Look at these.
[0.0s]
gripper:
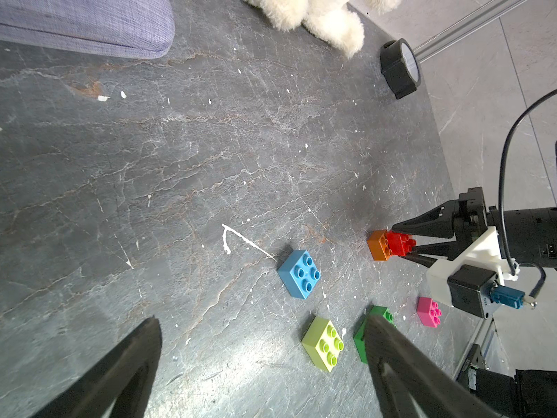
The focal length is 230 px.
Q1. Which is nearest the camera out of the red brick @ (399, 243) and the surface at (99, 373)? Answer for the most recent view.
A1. the surface at (99, 373)

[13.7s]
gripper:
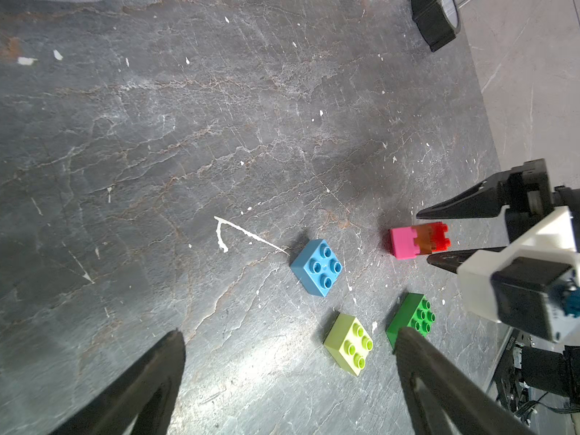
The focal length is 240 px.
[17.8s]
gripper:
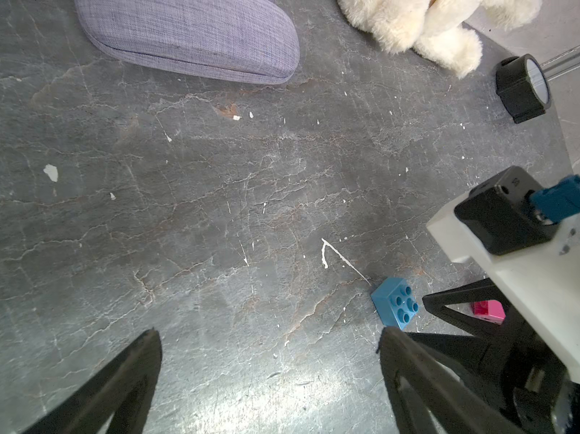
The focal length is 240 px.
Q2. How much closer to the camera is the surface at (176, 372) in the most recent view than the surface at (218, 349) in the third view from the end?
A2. 1.3 in

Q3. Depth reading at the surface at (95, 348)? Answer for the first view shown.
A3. 5.4 in

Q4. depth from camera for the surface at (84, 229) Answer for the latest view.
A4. 5.4 in

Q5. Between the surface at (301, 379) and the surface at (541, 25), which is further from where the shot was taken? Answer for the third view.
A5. the surface at (541, 25)

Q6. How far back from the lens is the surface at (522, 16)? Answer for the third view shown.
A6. 10.8 in

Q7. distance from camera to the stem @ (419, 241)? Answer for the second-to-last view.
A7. 10.8 in

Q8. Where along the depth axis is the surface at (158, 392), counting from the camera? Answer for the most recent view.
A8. 5.8 in

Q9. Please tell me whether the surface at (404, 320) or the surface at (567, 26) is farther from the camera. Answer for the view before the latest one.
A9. the surface at (567, 26)

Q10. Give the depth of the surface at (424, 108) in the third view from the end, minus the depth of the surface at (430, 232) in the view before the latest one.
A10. 15.7 in

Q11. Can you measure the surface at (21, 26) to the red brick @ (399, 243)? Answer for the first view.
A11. 16.0 in

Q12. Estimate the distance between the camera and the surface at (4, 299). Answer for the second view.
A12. 4.5 in

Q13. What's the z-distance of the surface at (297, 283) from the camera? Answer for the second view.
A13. 8.2 in

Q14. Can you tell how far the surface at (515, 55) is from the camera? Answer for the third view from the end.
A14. 24.8 in

